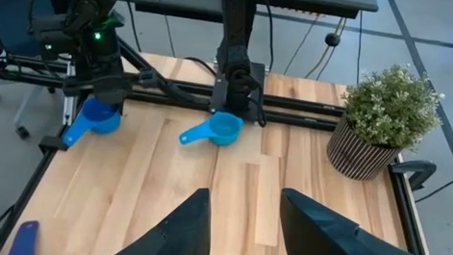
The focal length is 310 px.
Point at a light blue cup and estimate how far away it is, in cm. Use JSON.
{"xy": [99, 118], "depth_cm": 66.7}
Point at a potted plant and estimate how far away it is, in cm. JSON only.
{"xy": [390, 116], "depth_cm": 54.4}
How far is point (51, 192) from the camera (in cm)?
59.2
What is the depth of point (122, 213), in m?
0.58
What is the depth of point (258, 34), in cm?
249.9
